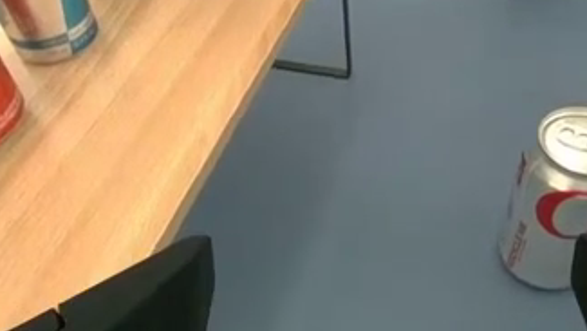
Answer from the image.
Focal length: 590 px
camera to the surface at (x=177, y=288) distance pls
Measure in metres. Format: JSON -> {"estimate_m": 0.090}
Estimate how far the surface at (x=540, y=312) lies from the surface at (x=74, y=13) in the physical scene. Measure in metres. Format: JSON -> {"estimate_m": 0.362}
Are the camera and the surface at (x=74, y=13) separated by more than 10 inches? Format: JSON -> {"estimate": true}
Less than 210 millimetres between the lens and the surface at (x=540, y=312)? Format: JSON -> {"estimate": false}
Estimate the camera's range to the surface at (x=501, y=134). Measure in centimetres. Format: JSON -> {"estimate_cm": 50.2}
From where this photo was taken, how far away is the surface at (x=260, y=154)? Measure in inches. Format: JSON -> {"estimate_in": 20.4}
